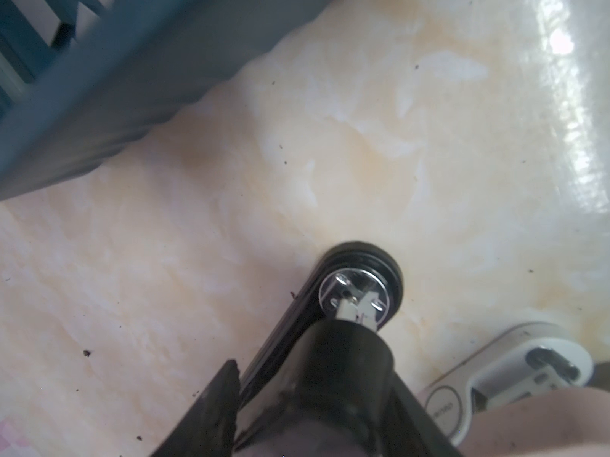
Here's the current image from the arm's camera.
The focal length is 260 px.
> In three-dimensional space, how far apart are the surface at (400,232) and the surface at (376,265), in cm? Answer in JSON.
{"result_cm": 1.5}
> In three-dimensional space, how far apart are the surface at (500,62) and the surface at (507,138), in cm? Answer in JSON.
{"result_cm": 2.1}
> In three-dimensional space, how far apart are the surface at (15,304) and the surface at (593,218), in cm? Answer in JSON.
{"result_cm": 34.1}
